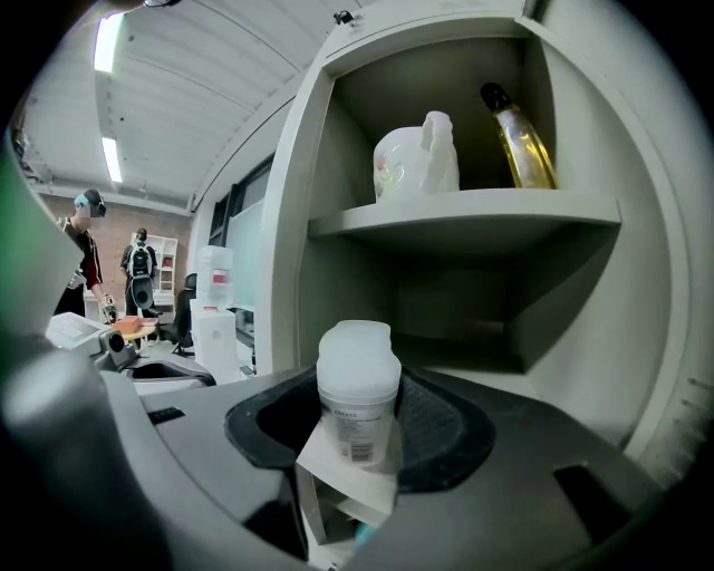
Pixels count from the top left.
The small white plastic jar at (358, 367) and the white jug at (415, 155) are 18 centimeters apart.
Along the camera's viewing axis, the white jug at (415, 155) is 13 centimeters out.
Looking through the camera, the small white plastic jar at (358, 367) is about 8 centimeters away.
